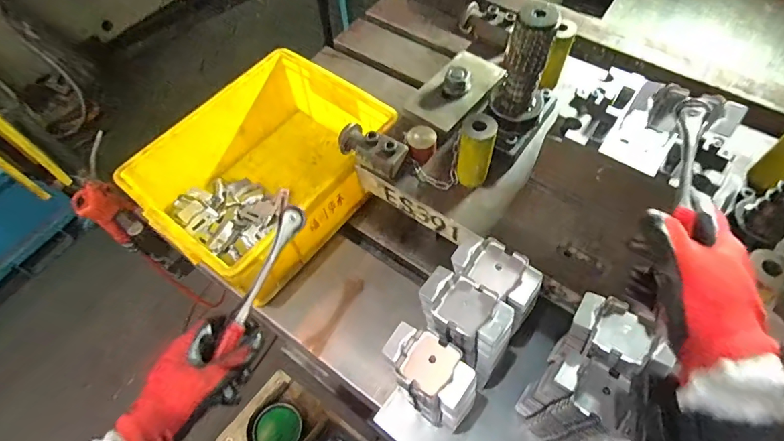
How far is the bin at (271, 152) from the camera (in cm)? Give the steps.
Endpoints: (346, 80), (177, 250)
True size ≈ 37.0 cm
Size in the image = √((346 - 177)² + (250 - 80)²) = 240 px
Focal length ≈ 440 px
Depth = focal length · true size / size in the image = 440 · 37.0 / 240 = 67.8 cm
